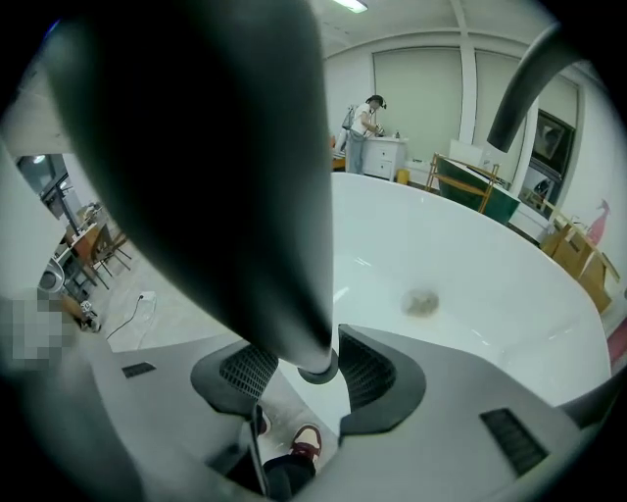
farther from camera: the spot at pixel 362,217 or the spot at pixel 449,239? Looks like the spot at pixel 362,217.
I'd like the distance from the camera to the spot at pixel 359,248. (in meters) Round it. It's roughly 0.78 m from the lens.
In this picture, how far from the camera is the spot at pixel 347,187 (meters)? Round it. That's 0.73 m.
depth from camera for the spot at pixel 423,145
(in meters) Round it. 1.81 m from the camera.
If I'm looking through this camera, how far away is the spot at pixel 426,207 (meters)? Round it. Approximately 0.49 m.
